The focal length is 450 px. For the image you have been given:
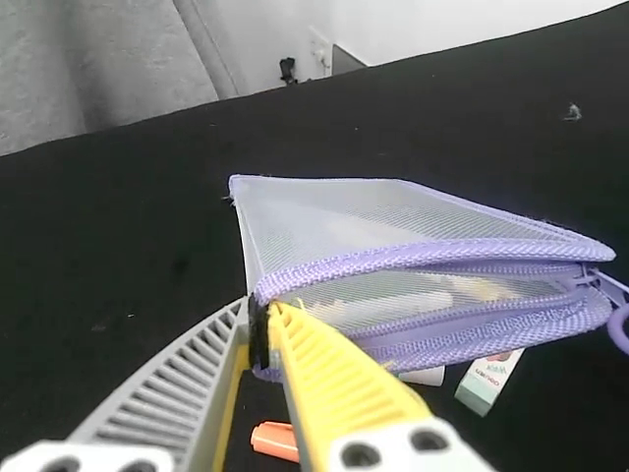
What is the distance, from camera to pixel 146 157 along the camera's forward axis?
36.2 cm

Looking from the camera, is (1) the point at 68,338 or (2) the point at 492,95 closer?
(1) the point at 68,338

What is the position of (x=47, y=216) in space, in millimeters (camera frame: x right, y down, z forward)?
(-182, -10, 320)

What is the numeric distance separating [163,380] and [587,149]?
0.393 meters

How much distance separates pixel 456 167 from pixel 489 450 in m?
0.229

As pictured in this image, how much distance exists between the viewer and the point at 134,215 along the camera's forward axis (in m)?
0.337

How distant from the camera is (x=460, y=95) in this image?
0.414 meters

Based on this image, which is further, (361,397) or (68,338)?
(68,338)

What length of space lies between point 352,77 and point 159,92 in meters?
0.285

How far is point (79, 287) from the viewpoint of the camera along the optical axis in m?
0.298

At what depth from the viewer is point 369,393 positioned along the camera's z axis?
0.087m

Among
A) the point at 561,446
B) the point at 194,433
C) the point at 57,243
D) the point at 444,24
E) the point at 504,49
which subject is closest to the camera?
the point at 194,433

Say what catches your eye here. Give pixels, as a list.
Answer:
- pouch [393, 231]

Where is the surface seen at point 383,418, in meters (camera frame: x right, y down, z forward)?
(0.015, 0.034, 0.081)

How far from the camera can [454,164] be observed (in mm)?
375

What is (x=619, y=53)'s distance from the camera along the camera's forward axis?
0.436 m

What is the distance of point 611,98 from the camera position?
40.1cm

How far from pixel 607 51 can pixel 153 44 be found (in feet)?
1.620
